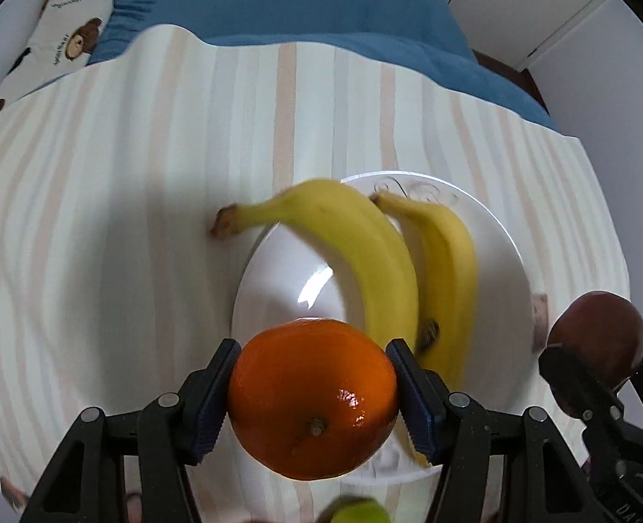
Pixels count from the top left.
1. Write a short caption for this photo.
Gripper holding an orange fruit near bananas
2. At what distance from the camera does the surface at <109, 348> appear? Give it in cm. Answer in a sentence.
The surface at <109, 348> sits about 12.0 centimetres away.
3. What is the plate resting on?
The plate is resting on the striped cloth.
4. Determine whether the surface at <428, 75> or the striped cloth at <100, 231> is closer to the camera. Answer in a sentence.
That would be the striped cloth at <100, 231>.
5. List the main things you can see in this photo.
Bananas, an orange fruit, a plate, striped cloth, blue fabric, black gripper
